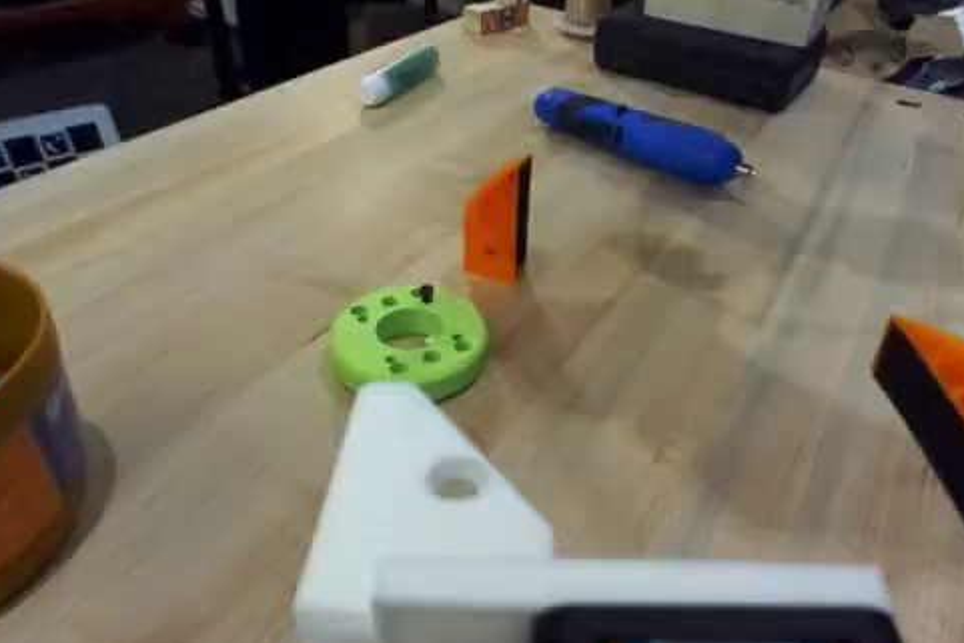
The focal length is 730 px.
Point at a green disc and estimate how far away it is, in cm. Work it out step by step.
Pixel: (407, 333)
Edges: (331, 328), (486, 350)
Size in pixels = √((486 − 331)² + (350 − 328)²) = 157 px
Physical size ≈ 8.8 cm
Distance from the camera = focal length × physical size ÷ size in pixels = 730 × 8.8 ÷ 157 = 40.9 cm
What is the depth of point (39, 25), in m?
1.235
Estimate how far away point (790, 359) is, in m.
0.451
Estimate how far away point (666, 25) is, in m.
0.815
